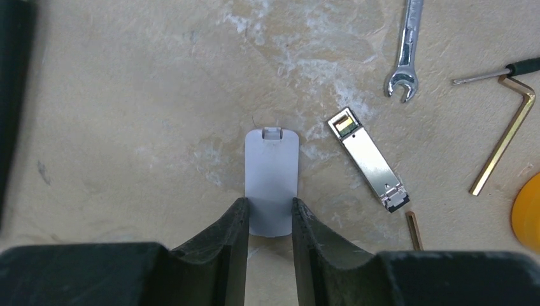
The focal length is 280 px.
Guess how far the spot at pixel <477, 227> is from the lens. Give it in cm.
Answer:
Approximately 16.0 centimeters.
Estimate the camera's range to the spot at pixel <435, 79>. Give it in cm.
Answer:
Approximately 14.0 centimeters.
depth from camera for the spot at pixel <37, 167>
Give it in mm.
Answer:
Approximately 145 millimeters.
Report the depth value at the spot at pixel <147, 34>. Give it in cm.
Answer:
Approximately 13.1 centimeters.
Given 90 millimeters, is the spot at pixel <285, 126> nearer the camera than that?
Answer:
No.
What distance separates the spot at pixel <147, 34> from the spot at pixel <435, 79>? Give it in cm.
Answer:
Approximately 14.5 centimeters.
